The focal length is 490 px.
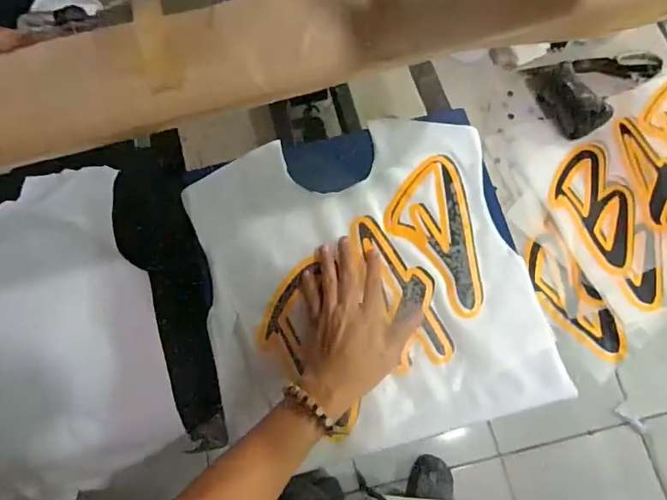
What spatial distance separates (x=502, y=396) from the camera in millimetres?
553

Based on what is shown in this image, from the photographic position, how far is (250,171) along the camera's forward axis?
2.042ft

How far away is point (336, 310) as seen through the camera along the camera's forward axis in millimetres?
538

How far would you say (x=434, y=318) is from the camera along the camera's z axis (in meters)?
0.57

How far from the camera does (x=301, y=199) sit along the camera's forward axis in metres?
0.62

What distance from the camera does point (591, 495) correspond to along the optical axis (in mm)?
1273

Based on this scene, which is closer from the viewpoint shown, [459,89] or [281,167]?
[281,167]

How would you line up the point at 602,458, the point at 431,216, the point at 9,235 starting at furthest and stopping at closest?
the point at 602,458
the point at 9,235
the point at 431,216

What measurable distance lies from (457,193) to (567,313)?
25.1cm

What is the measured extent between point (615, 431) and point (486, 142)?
3.235ft

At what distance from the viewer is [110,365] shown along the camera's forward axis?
0.64m

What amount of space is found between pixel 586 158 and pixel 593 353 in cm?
30.1

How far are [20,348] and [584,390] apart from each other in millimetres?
1304

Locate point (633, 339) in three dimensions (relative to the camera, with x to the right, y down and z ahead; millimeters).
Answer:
(410, 122, 666)

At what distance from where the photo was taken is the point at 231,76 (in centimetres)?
19.3

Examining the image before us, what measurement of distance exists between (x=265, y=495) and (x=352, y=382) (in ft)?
0.42

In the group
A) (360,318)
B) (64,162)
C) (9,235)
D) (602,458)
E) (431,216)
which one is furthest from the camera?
(602,458)

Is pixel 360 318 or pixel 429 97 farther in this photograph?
pixel 429 97

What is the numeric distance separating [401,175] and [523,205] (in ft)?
0.78

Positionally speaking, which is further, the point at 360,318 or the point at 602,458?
the point at 602,458

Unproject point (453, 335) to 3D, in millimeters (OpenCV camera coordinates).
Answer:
(140, 99, 567)

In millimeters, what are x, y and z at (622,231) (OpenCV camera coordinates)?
(431, -27, 725)

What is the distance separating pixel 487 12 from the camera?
0.20m
